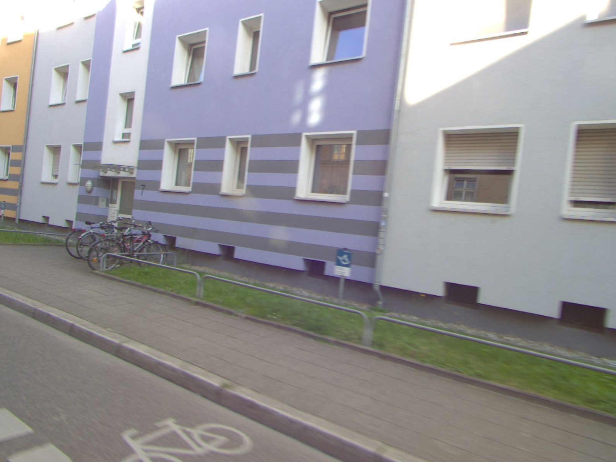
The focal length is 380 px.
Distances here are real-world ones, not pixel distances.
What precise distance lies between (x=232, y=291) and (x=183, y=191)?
4763 mm

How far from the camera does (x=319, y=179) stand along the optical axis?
336 inches

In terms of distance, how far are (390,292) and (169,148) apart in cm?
735

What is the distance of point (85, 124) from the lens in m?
13.1

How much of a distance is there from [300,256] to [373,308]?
193 centimetres

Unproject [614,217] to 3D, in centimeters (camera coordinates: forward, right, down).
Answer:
(538, 448, -19)

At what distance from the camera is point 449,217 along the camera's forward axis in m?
6.35

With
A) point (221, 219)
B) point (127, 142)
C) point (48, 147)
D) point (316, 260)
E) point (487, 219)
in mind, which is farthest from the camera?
point (48, 147)

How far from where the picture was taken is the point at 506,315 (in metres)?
5.89

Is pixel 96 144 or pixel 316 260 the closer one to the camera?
pixel 316 260

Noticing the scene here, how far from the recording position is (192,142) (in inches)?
405

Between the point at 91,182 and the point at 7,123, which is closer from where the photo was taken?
the point at 91,182

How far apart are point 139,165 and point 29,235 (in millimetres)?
4730

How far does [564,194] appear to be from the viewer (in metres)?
5.46

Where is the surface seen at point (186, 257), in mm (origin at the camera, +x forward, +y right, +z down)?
(10009, -3162, 665)

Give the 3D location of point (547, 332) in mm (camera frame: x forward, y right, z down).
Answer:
(5513, 3593, 1464)

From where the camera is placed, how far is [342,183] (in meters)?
8.13

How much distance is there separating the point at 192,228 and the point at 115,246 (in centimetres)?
194

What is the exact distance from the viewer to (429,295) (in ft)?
21.6

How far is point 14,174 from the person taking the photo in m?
15.8

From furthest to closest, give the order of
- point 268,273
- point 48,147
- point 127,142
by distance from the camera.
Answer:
point 48,147 → point 127,142 → point 268,273

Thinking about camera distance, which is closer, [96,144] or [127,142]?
[127,142]

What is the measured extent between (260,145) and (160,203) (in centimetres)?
367
